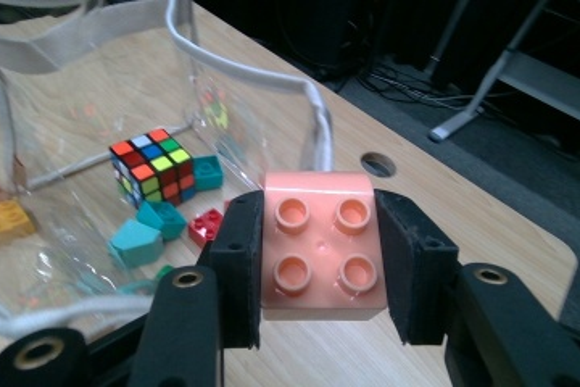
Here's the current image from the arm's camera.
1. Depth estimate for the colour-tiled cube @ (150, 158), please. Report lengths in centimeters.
32.0
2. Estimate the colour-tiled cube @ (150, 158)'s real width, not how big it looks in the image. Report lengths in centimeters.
7.3
